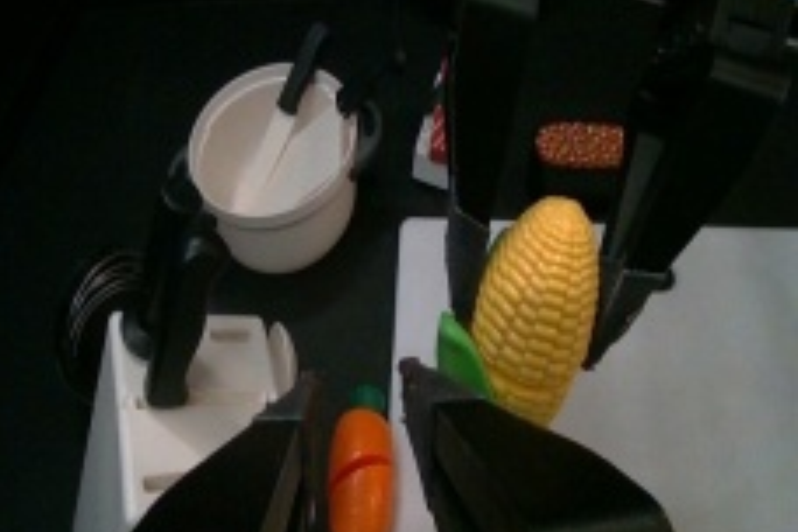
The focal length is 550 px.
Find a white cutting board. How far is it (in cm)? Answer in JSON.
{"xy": [698, 400], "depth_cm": 29.6}
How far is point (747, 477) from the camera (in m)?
0.274
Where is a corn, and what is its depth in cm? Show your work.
Position in the image: (533, 309)
Opposite edges: (477, 296), (594, 320)
Size in pixels = √((594 − 477)² + (320 − 296)²) = 119 px
Real size ≈ 3.0 cm
Depth = focal length × real size ÷ size in pixels = 550 × 3.0 ÷ 119 = 13.9 cm
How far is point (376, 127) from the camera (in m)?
0.359
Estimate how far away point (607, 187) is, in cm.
35.8
